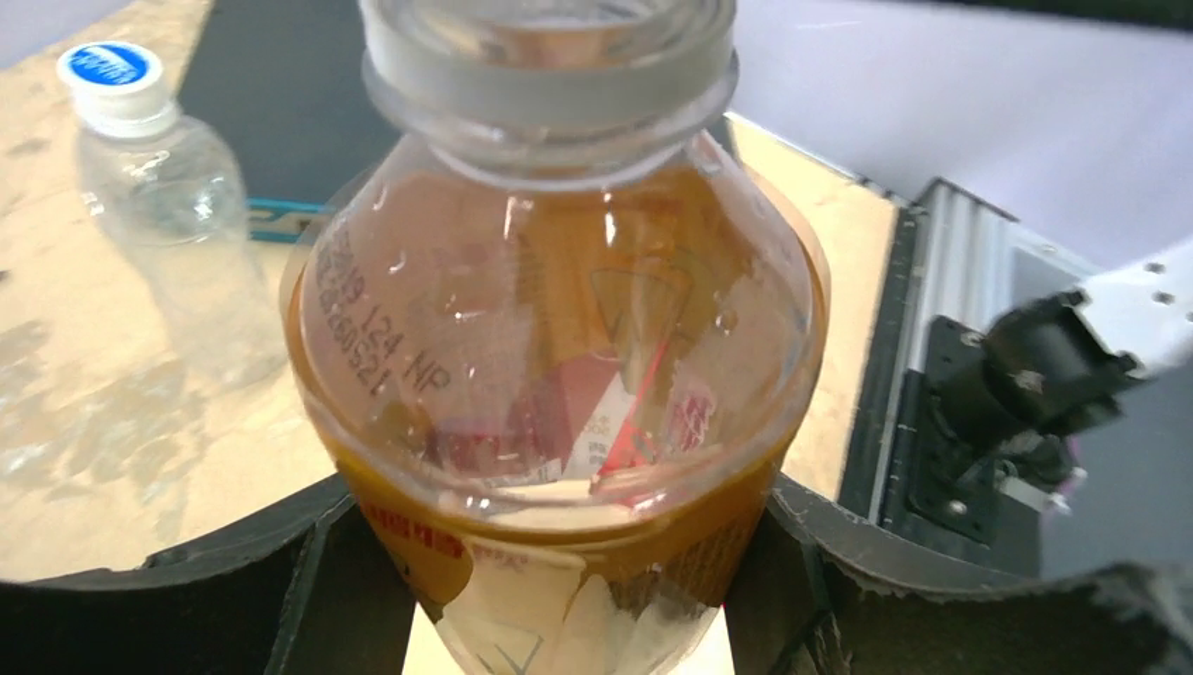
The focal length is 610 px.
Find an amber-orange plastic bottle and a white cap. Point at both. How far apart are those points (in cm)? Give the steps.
Amber-orange plastic bottle: at (557, 312), depth ≈ 6.4 cm
White cap: at (110, 71), depth ≈ 21.9 cm
Offset across the image ≈ 19.9 cm
Depth offset = 21.9 − 6.4 = 15.5 cm
Total distance = √(offset across the image² + depth offset²) = √(19.9² + 15.5²) = 25.2 cm
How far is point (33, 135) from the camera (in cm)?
43.3
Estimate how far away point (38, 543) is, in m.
0.32
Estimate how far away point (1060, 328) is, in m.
0.38
